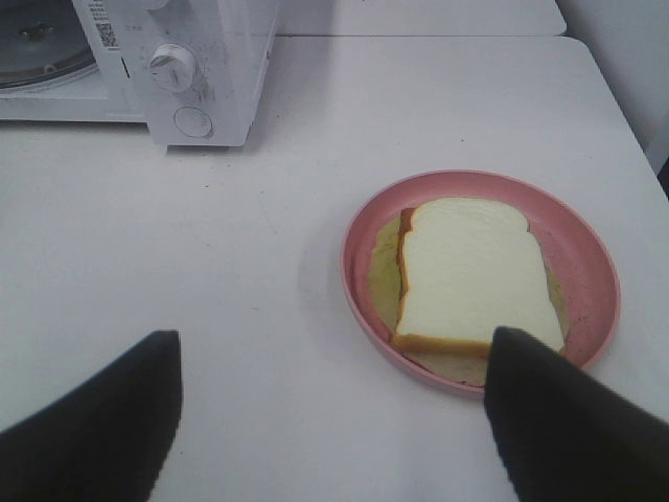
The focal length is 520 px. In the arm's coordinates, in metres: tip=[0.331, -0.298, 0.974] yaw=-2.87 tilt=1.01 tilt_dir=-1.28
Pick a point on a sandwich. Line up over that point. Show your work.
Sandwich: pixel (469, 272)
Going straight down, the gripper lands: below the picture
Error right in the picture ≈ 0.096 m
Error up in the picture ≈ 0.152 m
Picture right, in the arm's axes = (cos(yaw), sin(yaw)) = (cos(-2.87), sin(-2.87)) = (-0.963, -0.268)
Picture up, in the arm's axes = (-sin(yaw), cos(yaw)) = (0.268, -0.963)
Move = error right · picture right + error up · picture up = 0.096 · (-0.963, -0.268) + 0.152 · (0.268, -0.963) = (-0.052, -0.172) m
Target = tip + move = (0.331, -0.298) + (-0.052, -0.172) = (0.279, -0.470) m
Length of the move = √((-0.052)² + (-0.172)²) = 0.180 m
Already lined up (within 0.02 m)? 0.180 ≥ 0.02, so no
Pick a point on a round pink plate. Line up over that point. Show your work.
Round pink plate: pixel (581, 260)
Going straight down, the gripper lands: below the picture
Error right in the picture ≈ 0.196 m
Error up in the picture ≈ 0.183 m
Picture right, in the arm's axes = (cos(yaw), sin(yaw)) = (cos(-2.87), sin(-2.87)) = (-0.963, -0.268)
Picture up, in the arm's axes = (-sin(yaw), cos(yaw)) = (0.268, -0.963)
Move = error right · picture right + error up · picture up = 0.196 · (-0.963, -0.268) + 0.183 · (0.268, -0.963) = (-0.140, -0.229) m
Target = tip + move = (0.331, -0.298) + (-0.140, -0.229) = (0.191, -0.527) m
Length of the move = √((-0.140)² + (-0.229)²) = 0.268 m
Already lined up (within 0.02 m)? 0.268 ≥ 0.02, so no
